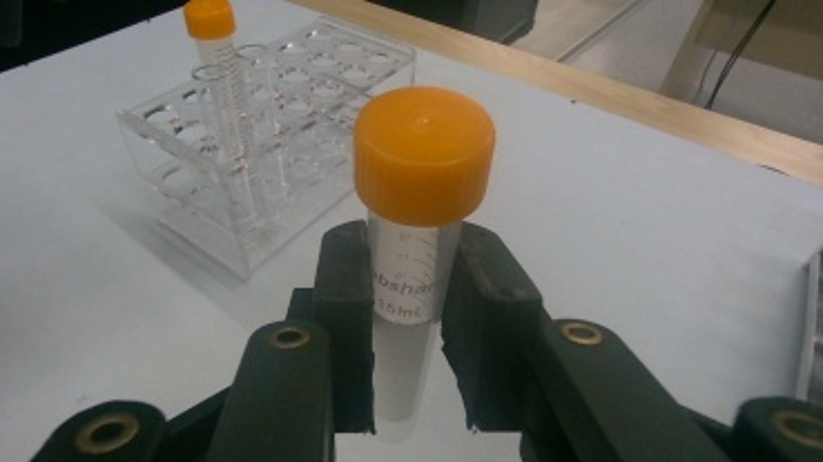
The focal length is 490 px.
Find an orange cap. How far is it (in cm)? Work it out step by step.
Pixel: (422, 132)
Edge pixels: (424, 88), (424, 226)
Size in pixels = 226 - 88 = 138 px
Physical size ≈ 1.9 cm
Distance from the camera = focal length * physical size / size in pixels = 490 * 1.9 / 138 = 6.7 cm
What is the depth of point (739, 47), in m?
1.173
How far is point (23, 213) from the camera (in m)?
0.298
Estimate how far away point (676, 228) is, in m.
0.296
